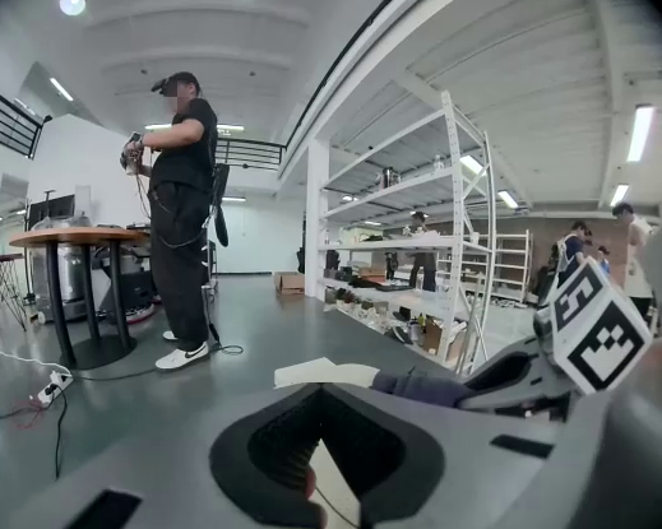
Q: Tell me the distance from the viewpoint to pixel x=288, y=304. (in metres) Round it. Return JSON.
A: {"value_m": 2.3}
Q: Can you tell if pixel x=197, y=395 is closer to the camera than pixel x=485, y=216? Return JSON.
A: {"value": true}
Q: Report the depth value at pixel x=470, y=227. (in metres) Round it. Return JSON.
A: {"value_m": 1.3}
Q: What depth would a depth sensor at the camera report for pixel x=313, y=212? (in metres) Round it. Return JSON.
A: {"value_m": 2.7}
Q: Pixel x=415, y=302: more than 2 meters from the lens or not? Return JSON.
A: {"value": false}
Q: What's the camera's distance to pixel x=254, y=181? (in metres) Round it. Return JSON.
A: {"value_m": 4.5}
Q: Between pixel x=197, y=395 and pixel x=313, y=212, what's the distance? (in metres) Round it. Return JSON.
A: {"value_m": 2.5}
